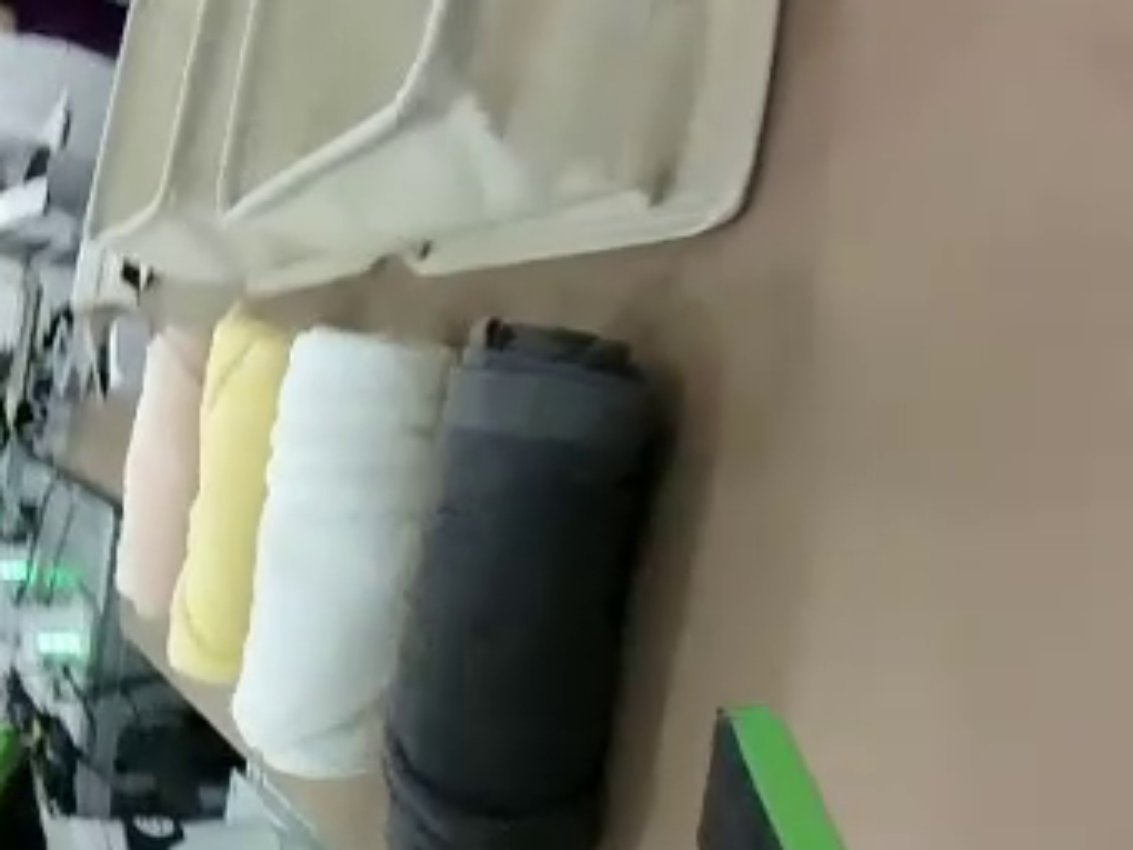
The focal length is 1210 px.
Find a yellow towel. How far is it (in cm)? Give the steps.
Location: (244, 375)
Edge pixels: (200, 679), (254, 316)
Span in pixels = √((254 - 200)² + (679 - 316)²) = 367 px
Actual span ≈ 21.7 cm
Depth = focal length × actual span / span in pixels = 1210 × 21.7 / 367 = 71.5 cm
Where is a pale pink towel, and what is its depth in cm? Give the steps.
Location: (164, 431)
Edge pixels: (140, 615), (180, 331)
Span in pixels = √((180 - 140)² + (615 - 331)²) = 287 px
Actual span ≈ 21.3 cm
Depth = focal length × actual span / span in pixels = 1210 × 21.3 / 287 = 89.8 cm
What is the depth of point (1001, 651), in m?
0.285
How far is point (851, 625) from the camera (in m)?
0.335
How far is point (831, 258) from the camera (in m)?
0.367
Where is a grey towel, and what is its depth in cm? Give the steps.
Location: (498, 741)
Edge pixels: (413, 608), (621, 639)
Span in pixels = √((621 - 413)² + (639 - 608)²) = 210 px
Actual span ≈ 7.5 cm
Depth = focal length × actual span / span in pixels = 1210 × 7.5 / 210 = 43.2 cm
